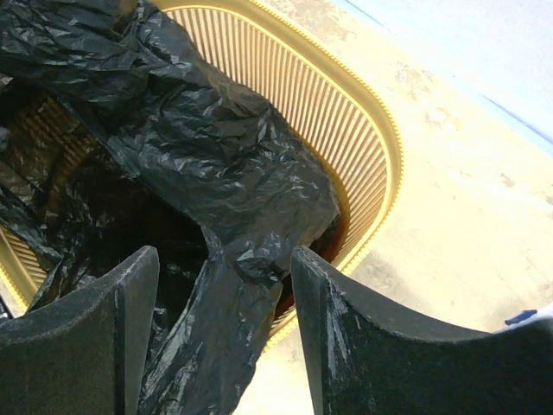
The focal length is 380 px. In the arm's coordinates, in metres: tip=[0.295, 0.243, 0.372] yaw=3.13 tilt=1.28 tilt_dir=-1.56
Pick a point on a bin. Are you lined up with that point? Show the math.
Bin: pixel (255, 45)
Spot straight below the gripper: (229, 295)
Gap right in the picture ~ 0.019 m
Gap up in the picture ~ 0.205 m
Picture right, in the arm's axes = (cos(yaw), sin(yaw)) = (cos(3.13), sin(3.13)) = (-1.000, 0.012)
Picture up, in the arm's axes = (-sin(yaw), cos(yaw)) = (-0.012, -1.000)
Move = gap right * picture right + gap up * picture up = 0.019 * (-1.000, 0.012) + 0.205 * (-0.012, -1.000) = (-0.021, -0.205) m
Target = tip + move = (0.295, 0.243) + (-0.021, -0.205) = (0.274, 0.038) m
Length of the move = sqrt((-0.021)**2 + (-0.205)**2) = 0.206 m
Lined up (within 0.02 m)? 0.206 >= 0.02, so no
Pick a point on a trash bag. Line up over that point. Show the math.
Trash bag: pixel (194, 176)
Spot straight below the gripper: (229, 295)
Gap right in the picture ~ -0.028 m
Gap up in the picture ~ 0.098 m
Picture right, in the arm's axes = (cos(yaw), sin(yaw)) = (cos(3.13), sin(3.13)) = (-1.000, 0.012)
Picture up, in the arm's axes = (-sin(yaw), cos(yaw)) = (-0.012, -1.000)
Move = gap right * picture right + gap up * picture up = -0.028 * (-1.000, 0.012) + 0.098 * (-0.012, -1.000) = (0.027, -0.098) m
Target = tip + move = (0.295, 0.243) + (0.027, -0.098) = (0.322, 0.145) m
Length of the move = sqrt(0.027**2 + (-0.098)**2) = 0.102 m
Lined up before the move (within 0.02 m)? 0.102 >= 0.02, so no
